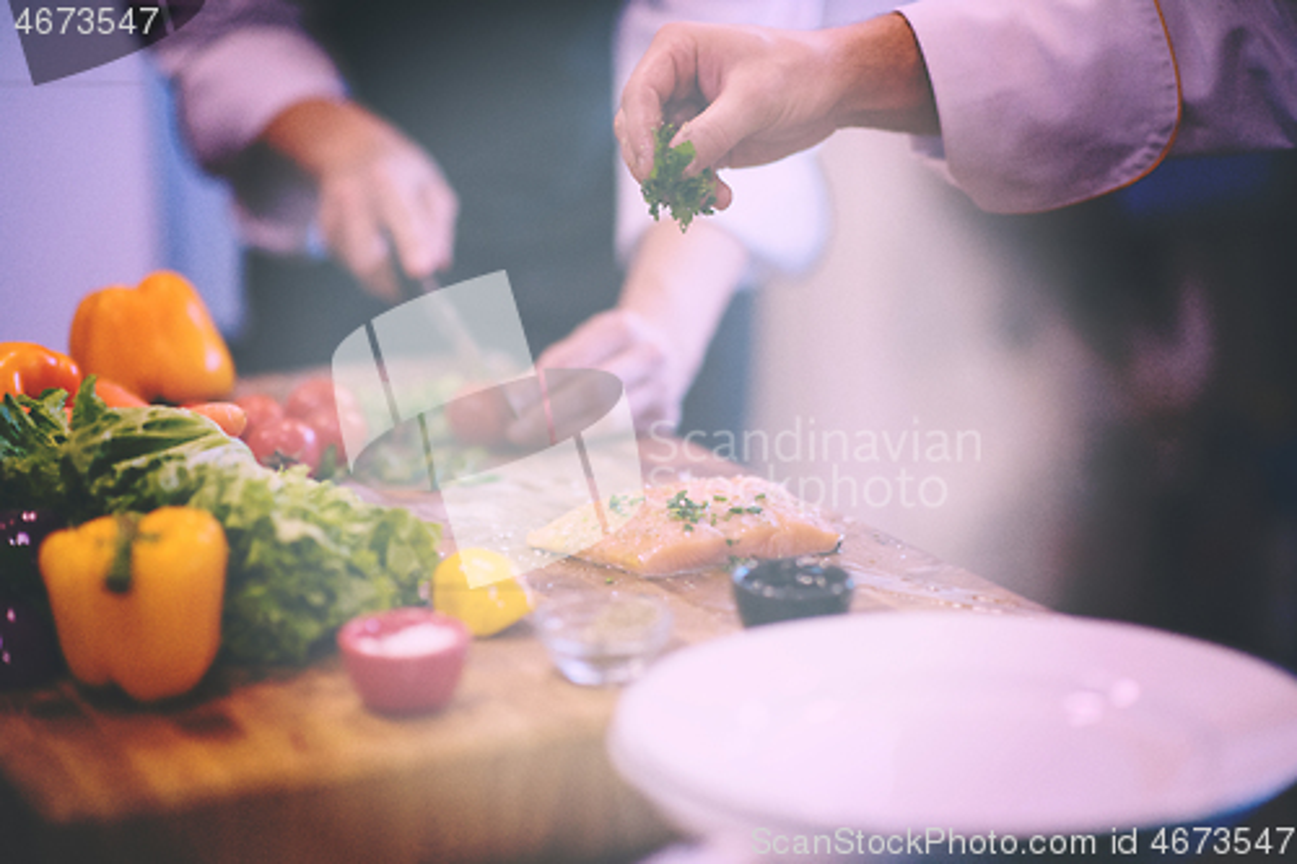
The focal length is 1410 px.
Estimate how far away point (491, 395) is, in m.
1.113
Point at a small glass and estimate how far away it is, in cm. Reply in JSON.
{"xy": [603, 636], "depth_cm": 66.5}
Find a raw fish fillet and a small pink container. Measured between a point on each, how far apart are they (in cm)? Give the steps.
Raw fish fillet: at (691, 528), depth: about 87.6 cm
Small pink container: at (405, 657), depth: about 62.9 cm
Offset across the image: about 14.1 cm
Depth offset = 87.6 - 62.9 = 24.7 cm
Distance = sqrt(offset across the image^2 + depth offset^2) = sqrt(14.1^2 + 24.7^2) = 28.4 cm
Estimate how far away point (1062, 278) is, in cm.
109.1
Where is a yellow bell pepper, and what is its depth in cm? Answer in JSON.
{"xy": [138, 598], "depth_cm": 63.4}
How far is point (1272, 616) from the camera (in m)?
0.982
